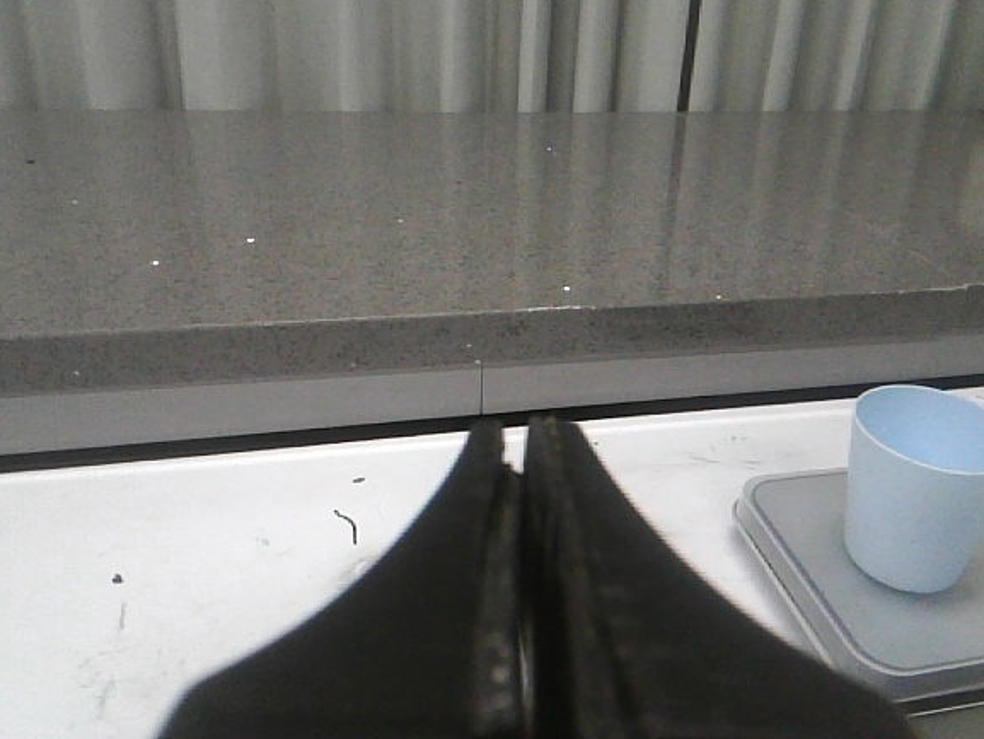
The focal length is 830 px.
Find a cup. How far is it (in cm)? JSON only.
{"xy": [921, 430], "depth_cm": 43.6}
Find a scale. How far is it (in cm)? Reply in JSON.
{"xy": [974, 657], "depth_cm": 39.0}
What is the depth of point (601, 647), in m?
0.066
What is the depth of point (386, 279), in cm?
61.2
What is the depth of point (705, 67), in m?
1.196
